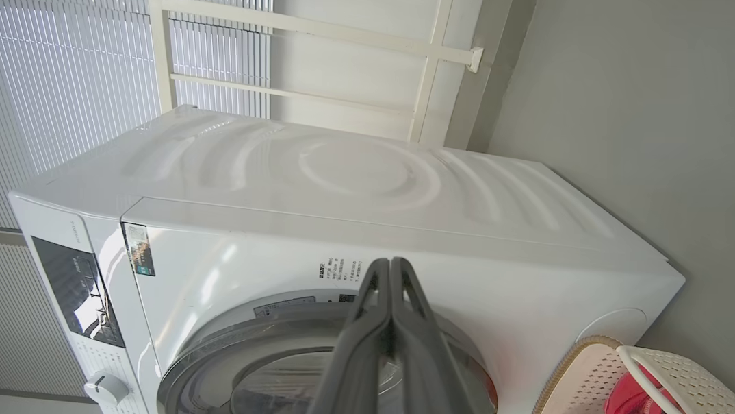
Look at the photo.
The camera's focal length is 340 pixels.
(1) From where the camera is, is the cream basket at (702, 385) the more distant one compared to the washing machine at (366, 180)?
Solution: no
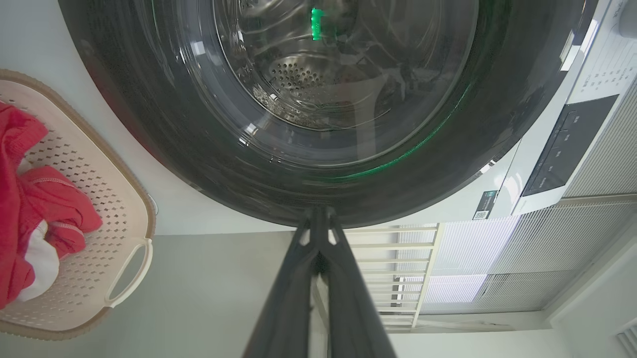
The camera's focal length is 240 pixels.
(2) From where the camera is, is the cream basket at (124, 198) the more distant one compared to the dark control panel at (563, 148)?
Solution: yes
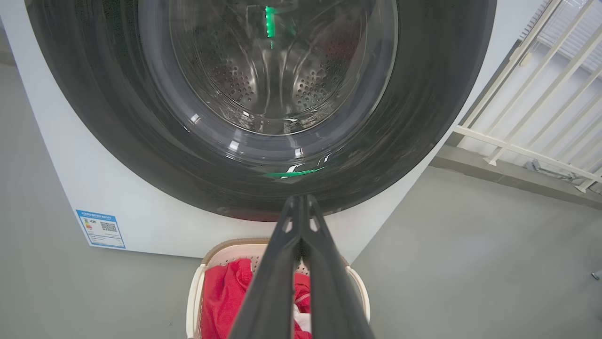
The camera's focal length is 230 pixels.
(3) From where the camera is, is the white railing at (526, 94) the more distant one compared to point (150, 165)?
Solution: yes
